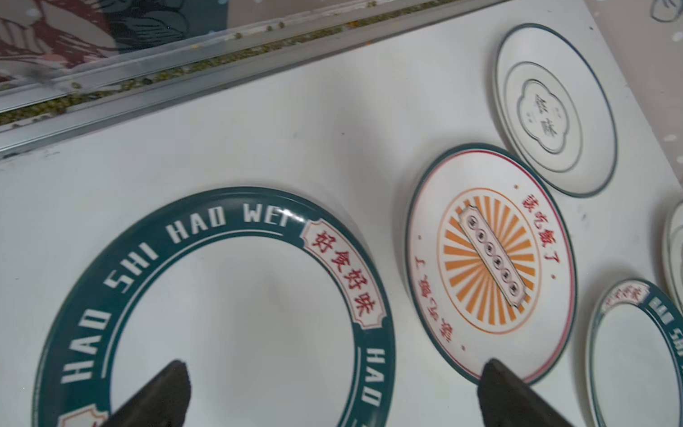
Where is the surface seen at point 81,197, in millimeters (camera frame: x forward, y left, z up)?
(162, 142, 8)

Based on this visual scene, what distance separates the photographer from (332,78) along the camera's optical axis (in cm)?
23.8

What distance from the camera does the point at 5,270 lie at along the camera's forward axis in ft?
0.475

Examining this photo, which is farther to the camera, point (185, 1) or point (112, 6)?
point (185, 1)

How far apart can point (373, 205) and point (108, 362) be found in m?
0.179

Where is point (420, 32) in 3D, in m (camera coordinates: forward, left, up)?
(0.283, -0.074, 0.160)

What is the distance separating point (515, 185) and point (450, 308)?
128mm

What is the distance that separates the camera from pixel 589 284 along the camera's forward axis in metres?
0.314

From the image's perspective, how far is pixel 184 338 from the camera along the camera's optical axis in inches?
6.57

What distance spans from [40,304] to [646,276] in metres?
0.531

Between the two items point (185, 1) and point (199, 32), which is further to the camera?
point (199, 32)

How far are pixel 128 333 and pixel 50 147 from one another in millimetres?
104

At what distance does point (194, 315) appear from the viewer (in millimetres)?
170

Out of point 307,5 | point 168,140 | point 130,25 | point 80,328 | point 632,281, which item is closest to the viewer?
point 80,328

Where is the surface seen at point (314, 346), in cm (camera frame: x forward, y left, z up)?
(19.4, 1.7, -7.8)

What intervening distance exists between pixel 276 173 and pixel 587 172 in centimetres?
33.7

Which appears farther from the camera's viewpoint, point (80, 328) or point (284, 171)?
point (284, 171)

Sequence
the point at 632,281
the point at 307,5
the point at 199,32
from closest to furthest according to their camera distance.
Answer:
the point at 199,32, the point at 307,5, the point at 632,281

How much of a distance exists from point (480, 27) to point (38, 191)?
0.388m

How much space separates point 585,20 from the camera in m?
0.407

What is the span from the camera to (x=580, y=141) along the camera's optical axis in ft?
1.126

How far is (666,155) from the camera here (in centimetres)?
43.3

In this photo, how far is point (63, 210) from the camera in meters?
0.158
